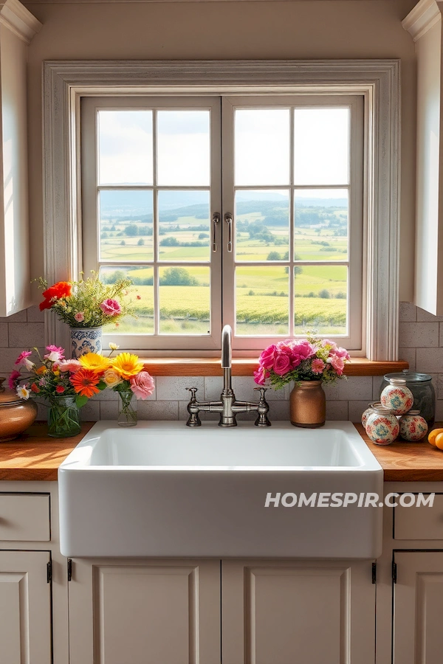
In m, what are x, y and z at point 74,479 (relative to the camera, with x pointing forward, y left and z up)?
(2.06, 0.44, -0.44)

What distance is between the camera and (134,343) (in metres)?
2.81

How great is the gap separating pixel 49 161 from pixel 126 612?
64.0 inches

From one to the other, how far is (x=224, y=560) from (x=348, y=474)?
457 millimetres

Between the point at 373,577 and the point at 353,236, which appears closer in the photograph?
the point at 373,577

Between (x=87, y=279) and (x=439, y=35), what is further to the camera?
(x=87, y=279)

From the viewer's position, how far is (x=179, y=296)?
2.80 metres

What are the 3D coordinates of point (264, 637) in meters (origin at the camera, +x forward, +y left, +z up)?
(2.11, -0.13, -0.93)

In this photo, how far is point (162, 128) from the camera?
8.98ft

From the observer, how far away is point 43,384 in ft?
8.02

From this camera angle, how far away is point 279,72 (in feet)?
8.45

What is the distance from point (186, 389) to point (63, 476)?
655 mm

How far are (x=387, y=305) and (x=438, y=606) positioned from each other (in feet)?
3.56

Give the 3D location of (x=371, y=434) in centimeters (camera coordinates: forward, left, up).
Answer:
(235, -51, -35)

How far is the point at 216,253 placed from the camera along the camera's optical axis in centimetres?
277

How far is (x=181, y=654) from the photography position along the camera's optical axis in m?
2.12

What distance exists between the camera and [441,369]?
2.69 m

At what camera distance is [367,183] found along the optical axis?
2.69 meters

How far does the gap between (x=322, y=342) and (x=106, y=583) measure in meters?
1.12

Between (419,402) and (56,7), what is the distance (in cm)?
198

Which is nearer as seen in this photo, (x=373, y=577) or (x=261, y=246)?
(x=373, y=577)
